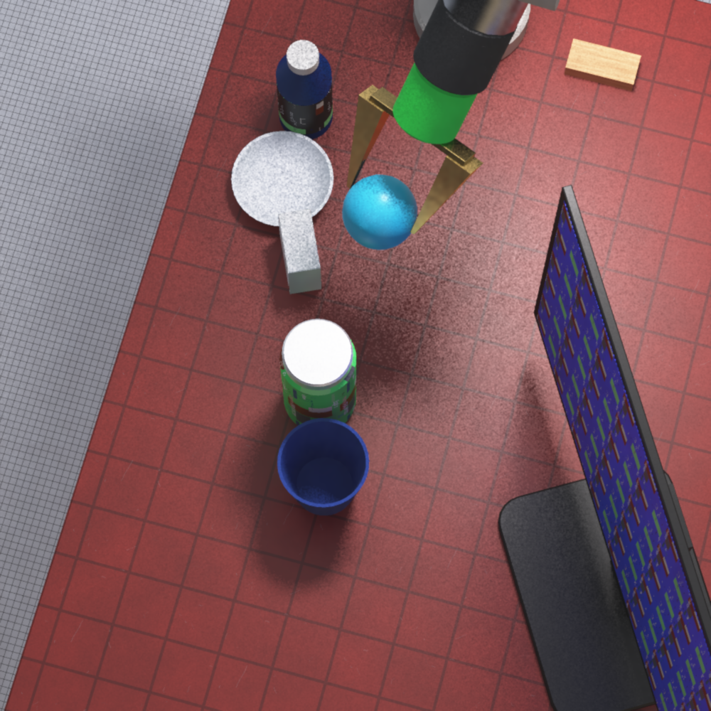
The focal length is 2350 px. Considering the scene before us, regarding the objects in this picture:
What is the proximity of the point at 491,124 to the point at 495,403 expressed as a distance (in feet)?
0.94

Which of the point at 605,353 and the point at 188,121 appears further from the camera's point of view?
the point at 188,121

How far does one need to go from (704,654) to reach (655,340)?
0.52 m

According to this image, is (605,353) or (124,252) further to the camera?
(124,252)

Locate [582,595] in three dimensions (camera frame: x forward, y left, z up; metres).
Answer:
(2.180, -0.210, -0.222)

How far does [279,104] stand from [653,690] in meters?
0.67

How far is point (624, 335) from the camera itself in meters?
2.27

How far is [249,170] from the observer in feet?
7.57

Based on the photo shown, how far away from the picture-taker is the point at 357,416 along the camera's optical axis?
7.353ft

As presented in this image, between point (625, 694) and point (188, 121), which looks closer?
point (625, 694)

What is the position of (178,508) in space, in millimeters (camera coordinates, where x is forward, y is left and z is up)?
(2215, 166, -144)

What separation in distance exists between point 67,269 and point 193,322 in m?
0.90

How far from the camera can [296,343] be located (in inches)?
82.81

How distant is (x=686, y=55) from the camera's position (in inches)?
92.59

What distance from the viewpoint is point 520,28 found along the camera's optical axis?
2.33 metres

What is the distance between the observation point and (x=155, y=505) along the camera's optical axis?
221.6 centimetres

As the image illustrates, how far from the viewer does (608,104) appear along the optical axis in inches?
91.98

